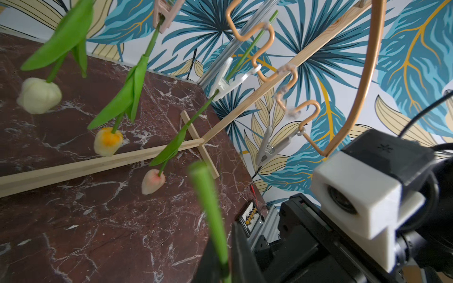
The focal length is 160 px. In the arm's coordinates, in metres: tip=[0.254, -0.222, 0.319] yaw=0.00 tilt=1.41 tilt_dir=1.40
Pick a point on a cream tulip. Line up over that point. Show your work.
Cream tulip: pixel (107, 140)
Going straight down, the gripper lands at: (226, 230)
Error right in the image ~ -0.085 m
Error up in the image ~ 0.142 m
Image right, in the arm's axes = (cos(yaw), sin(yaw)) = (cos(0.00), sin(0.00)) = (1.000, 0.000)
Image up, in the arm's axes = (-sin(yaw), cos(yaw)) = (0.000, 1.000)
Move = error right * image right + error up * image up = -0.085 * (1.000, 0.000) + 0.142 * (0.000, 1.000) = (-0.085, 0.142) m
Goal = tip + move = (0.254, -0.222) + (-0.085, 0.142) = (0.169, -0.080) m
Distance to move = sqrt((-0.085)**2 + 0.142**2) = 0.165 m
Lined up before the move (within 0.02 m)? 0.165 >= 0.02, so no
